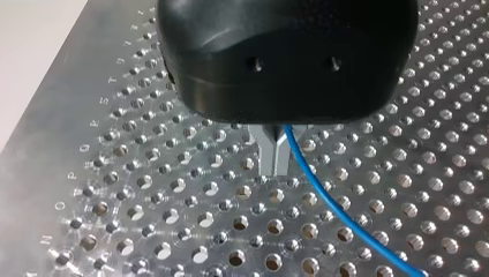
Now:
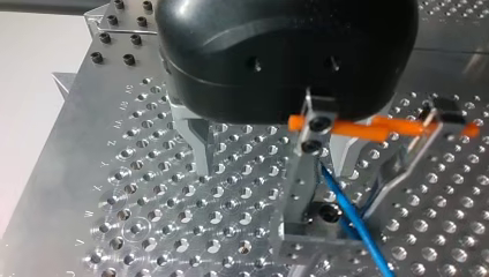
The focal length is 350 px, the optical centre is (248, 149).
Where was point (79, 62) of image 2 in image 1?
out of view
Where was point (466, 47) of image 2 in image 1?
out of view
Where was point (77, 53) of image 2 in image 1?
out of view
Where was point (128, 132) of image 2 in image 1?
out of view
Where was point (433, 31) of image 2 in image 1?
out of view
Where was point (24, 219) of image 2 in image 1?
[83, 27]
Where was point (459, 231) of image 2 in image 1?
[437, 60]
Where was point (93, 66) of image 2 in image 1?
out of view
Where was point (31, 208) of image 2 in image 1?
[89, 20]
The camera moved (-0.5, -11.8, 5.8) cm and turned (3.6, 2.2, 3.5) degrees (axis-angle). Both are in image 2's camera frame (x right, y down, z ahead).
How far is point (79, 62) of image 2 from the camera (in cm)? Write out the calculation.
Match in image 1: out of view, so can't triangulate
Estimated depth: about 37.7 cm
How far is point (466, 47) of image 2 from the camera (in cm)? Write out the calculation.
Match in image 1: out of view, so can't triangulate
Estimated depth: about 36.8 cm
